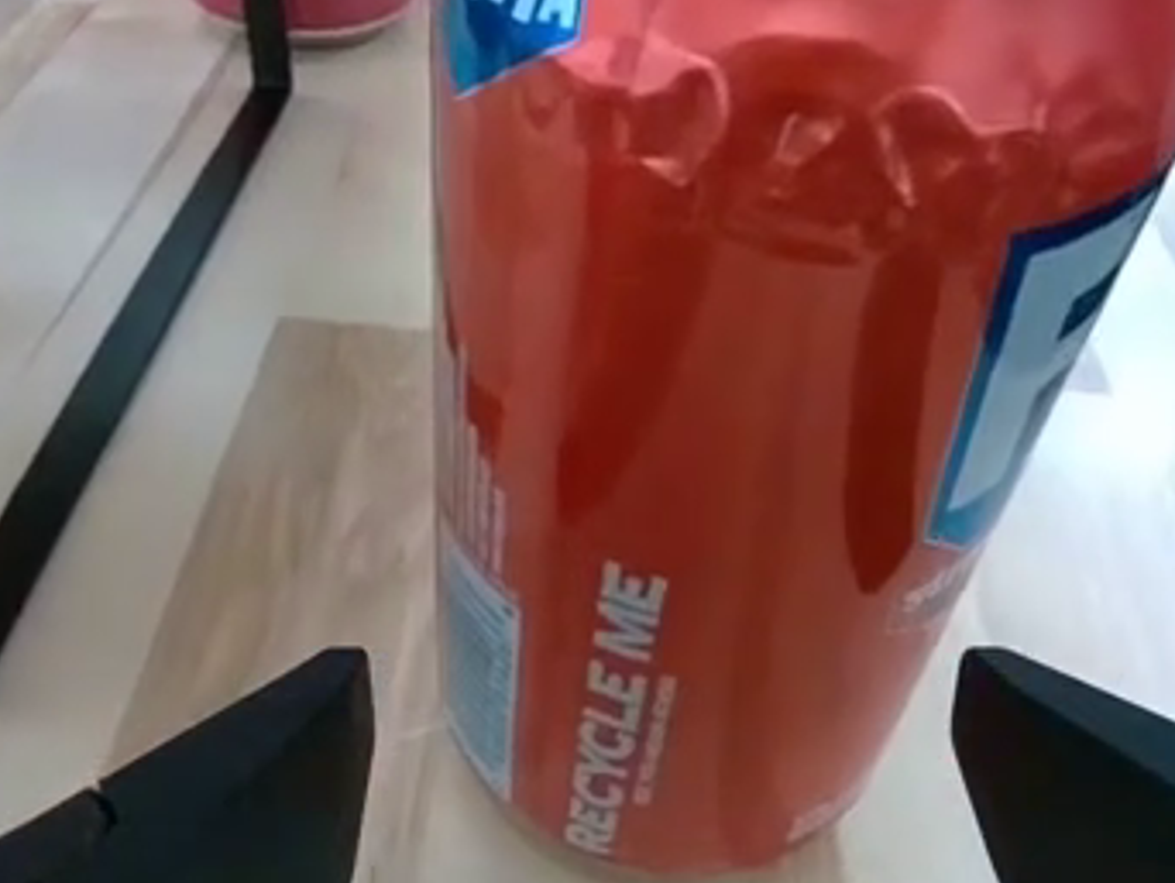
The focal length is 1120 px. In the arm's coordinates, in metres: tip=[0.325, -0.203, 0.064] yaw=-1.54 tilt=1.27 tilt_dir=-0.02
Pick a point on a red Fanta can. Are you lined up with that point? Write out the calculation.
Red Fanta can: pixel (791, 359)
Going straight down, the gripper lands at: (664, 695)
Offset right in the picture ≈ 0.002 m
Offset up in the picture ≈ 0.001 m
Picture right, in the arm's axes = (cos(yaw), sin(yaw)) = (cos(-1.54), sin(-1.54)) = (0.031, -1.000)
Picture up, in the arm's axes = (-sin(yaw), cos(yaw)) = (1.000, 0.031)
Move = offset right × picture right + offset up × picture up = 0.002 × (0.031, -1.000) + 0.001 × (1.000, 0.031) = (0.001, -0.002) m
New position = tip + move = (0.325, -0.203) + (0.001, -0.002) = (0.326, -0.205) m
Distance to move = √(0.001² + (-0.002)²) = 0.002 m
Lined up (within 0.02 m)? 0.002 < 0.02, so yes
